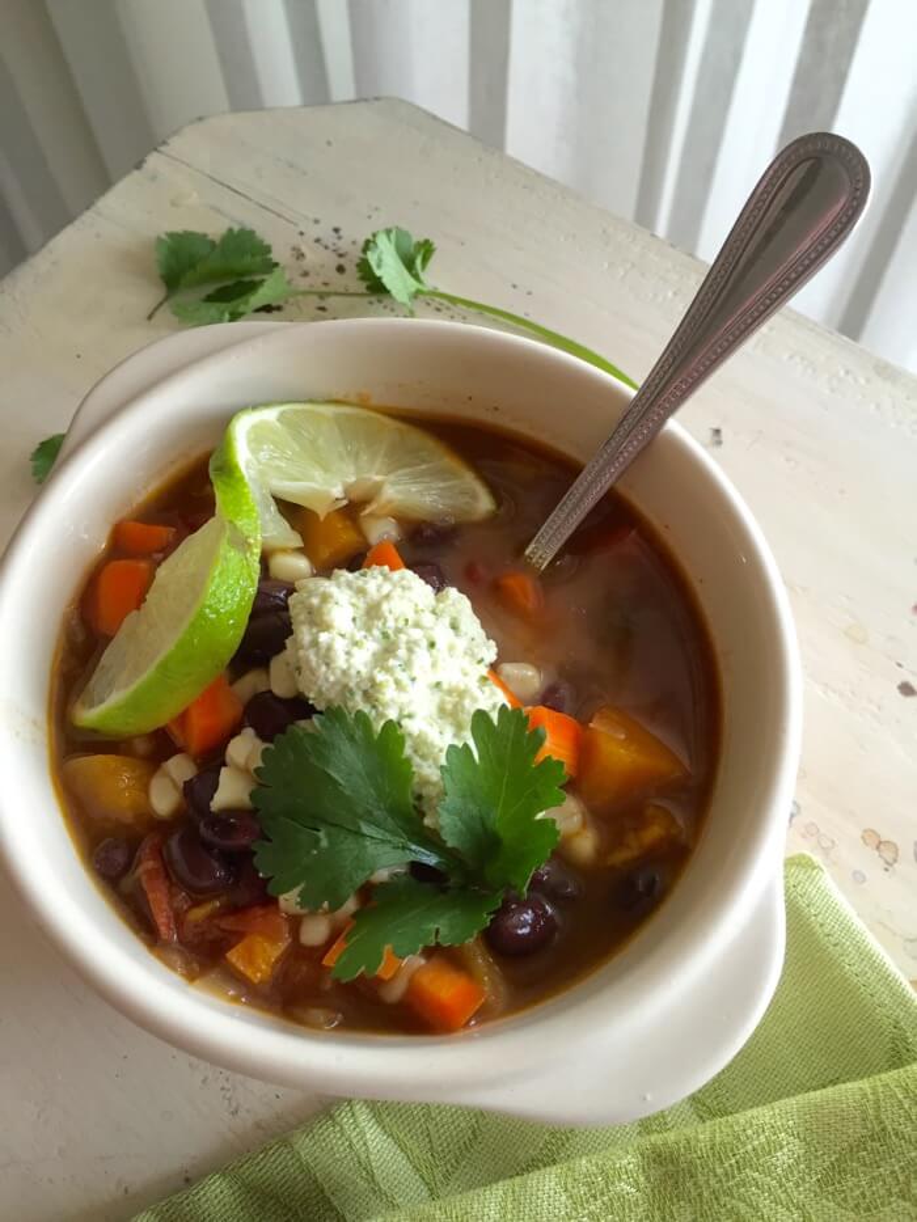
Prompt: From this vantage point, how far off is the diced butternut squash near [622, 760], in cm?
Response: 33.5 centimetres.

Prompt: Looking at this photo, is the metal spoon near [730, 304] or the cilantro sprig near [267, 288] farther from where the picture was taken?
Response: The cilantro sprig.

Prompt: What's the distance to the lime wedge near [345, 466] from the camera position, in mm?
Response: 359 millimetres.

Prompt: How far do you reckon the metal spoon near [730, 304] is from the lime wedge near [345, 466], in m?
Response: 0.087 metres.

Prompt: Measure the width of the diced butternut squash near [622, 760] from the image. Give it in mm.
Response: 17 millimetres.

